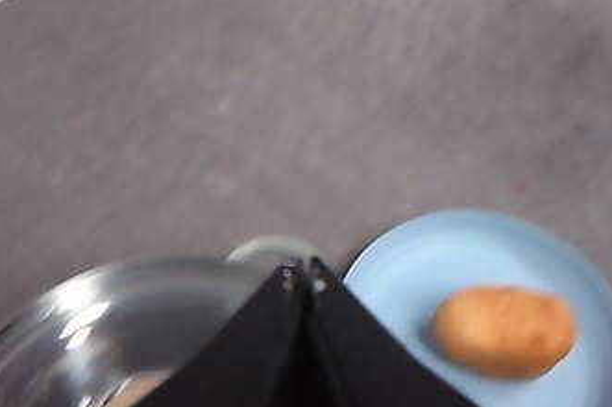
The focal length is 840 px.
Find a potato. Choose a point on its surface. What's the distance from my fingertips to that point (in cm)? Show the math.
Where the fingertips would meet: at (301, 285), depth ≈ 13.3 cm
Potato: at (503, 332), depth ≈ 53.9 cm
Forward = object depth - fingertip depth = 53.9 - 13.3 = 40.6 cm
Right of the fingertips ≈ 12.9 cm
Down from the fingertips ≈ 11.2 cm
Total distance = sqrt(forward^2 + right^2 + down^2) = sqrt(40.6^2 + 12.9^2 + 11.2^2) = 44.0 cm
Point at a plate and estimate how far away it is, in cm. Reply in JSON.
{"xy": [587, 394], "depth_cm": 55.3}
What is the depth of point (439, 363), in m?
0.57
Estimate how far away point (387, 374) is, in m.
0.09
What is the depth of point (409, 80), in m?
0.78
